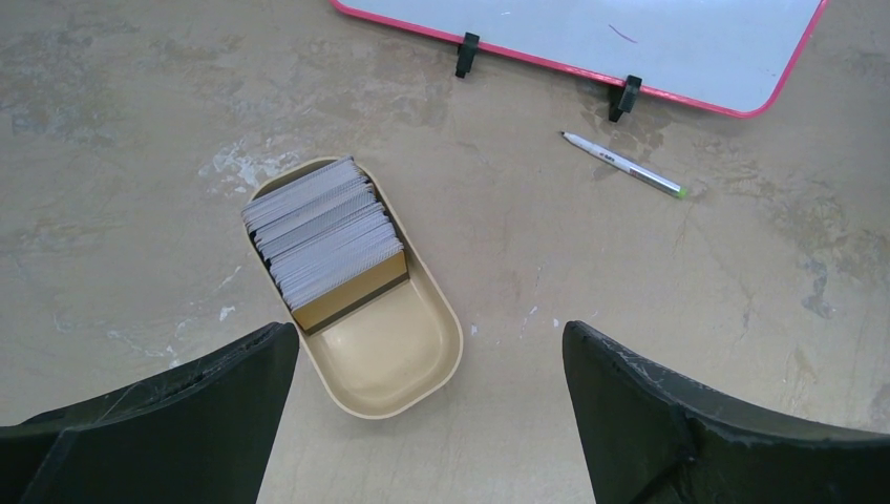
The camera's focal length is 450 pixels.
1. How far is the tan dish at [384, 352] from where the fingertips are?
8.3 inches
